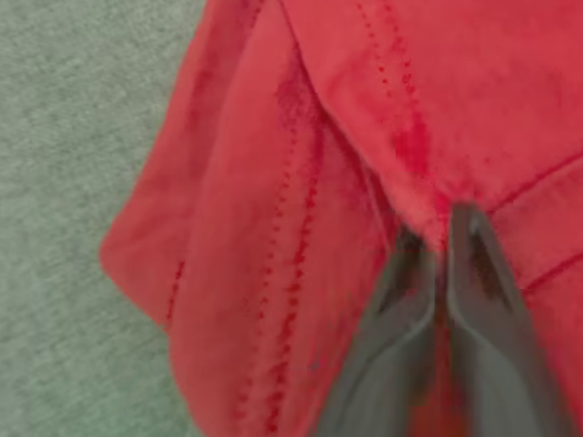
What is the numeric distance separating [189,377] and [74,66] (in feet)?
0.216

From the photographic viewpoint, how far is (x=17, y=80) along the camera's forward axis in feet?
0.417

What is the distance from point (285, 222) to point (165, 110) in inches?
1.40

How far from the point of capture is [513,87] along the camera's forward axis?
0.315ft

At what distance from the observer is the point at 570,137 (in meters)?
0.091

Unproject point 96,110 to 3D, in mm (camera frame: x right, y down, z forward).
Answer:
(-36, -20, 122)

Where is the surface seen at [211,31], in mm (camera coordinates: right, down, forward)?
(-15, -36, 118)

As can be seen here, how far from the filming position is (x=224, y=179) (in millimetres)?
107

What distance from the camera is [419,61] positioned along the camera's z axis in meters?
0.101

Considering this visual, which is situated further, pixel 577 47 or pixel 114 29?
pixel 114 29

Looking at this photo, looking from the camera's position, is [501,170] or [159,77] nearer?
[501,170]

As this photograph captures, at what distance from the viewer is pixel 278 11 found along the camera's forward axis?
0.115 m

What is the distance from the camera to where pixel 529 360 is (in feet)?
0.227

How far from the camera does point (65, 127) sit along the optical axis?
122mm

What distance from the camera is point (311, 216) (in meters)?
0.102

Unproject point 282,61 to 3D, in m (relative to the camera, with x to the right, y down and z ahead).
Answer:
(-0.001, -0.029, 0.111)

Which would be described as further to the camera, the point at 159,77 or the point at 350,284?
the point at 159,77

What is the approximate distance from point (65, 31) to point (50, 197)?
0.117ft

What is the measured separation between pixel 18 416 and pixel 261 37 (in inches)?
2.99

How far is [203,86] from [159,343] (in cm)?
4.7
